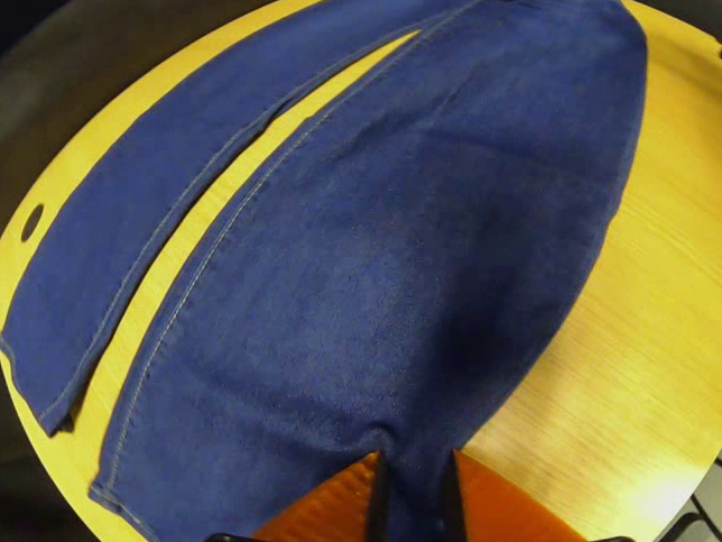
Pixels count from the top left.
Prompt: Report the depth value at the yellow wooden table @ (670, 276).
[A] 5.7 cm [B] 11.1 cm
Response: [B] 11.1 cm

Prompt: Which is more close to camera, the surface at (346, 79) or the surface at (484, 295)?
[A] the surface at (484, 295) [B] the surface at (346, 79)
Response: [A] the surface at (484, 295)

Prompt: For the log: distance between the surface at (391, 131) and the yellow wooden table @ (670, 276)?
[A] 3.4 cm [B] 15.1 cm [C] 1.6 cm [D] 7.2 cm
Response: [B] 15.1 cm

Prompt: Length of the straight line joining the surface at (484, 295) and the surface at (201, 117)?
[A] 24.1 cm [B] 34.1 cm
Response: [A] 24.1 cm

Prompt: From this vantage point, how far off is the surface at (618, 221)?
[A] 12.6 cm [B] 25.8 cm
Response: [A] 12.6 cm

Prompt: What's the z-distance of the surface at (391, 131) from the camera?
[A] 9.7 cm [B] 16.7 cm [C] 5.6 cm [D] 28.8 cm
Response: [B] 16.7 cm

